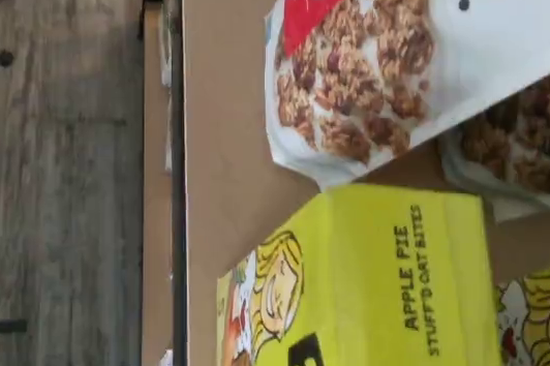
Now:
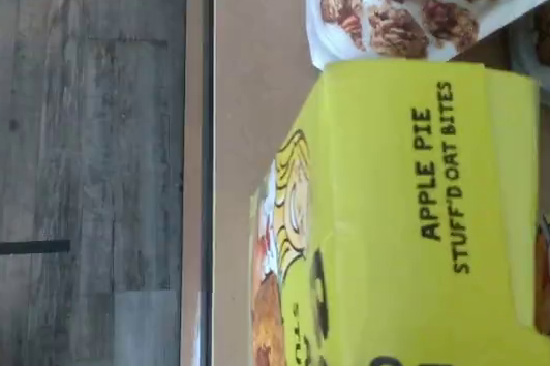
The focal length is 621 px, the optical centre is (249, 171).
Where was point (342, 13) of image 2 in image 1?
[297, 119]
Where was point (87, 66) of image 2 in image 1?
[46, 145]
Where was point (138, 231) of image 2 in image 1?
[96, 308]
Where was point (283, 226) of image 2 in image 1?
[259, 310]
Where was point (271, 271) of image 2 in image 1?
[244, 350]
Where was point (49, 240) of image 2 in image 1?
[5, 320]
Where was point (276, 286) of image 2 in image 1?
[248, 364]
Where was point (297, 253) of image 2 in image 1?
[270, 335]
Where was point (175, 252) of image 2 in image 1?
[134, 328]
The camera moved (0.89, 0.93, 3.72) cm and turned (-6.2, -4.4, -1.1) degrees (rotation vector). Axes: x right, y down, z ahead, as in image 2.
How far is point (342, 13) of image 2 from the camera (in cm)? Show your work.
In image 1: (297, 119)
Lens distortion: small
Without the rotation = (297, 119) rotated by (6.2, 4.4, 1.1) degrees = (348, 51)
Disparity in y = 51 - 13 = 38 px
Pixels from centre = 51 - 171 = -120 px
Depth = (focal length * move down - pixels from centre * move ahead) / disparity = (621 * 0.93 - (-120) * 3.72) / 38 = (577.53 - (-446.4)) / 38 = 1023.93 / 38 = 26.9 cm
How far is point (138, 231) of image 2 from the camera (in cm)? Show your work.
In image 1: (96, 308)
Lens distortion: small
Without the rotation = (96, 308) rotated by (6.2, 4.4, 1.1) degrees = (146, 235)
Disparity in x = 146 - 138 = 8 px, too small to triangulate
Estimated depth ~ 99.3 cm
